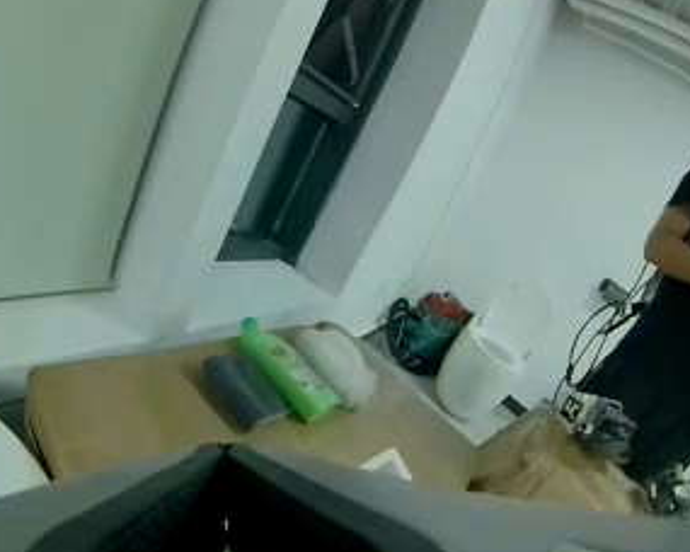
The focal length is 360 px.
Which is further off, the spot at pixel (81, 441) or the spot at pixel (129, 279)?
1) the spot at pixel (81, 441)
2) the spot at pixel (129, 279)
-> 2
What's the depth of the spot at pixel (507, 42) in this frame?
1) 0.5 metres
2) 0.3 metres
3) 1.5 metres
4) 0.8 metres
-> 3
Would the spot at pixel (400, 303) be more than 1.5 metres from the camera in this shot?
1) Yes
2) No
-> 1
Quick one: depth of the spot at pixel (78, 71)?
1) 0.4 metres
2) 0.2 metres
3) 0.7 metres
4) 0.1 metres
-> 1
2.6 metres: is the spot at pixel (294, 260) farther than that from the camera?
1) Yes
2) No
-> 2
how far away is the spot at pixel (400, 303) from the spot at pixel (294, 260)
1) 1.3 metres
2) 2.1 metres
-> 1
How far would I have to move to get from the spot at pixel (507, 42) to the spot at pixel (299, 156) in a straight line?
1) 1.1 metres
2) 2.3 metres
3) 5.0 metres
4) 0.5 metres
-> 1
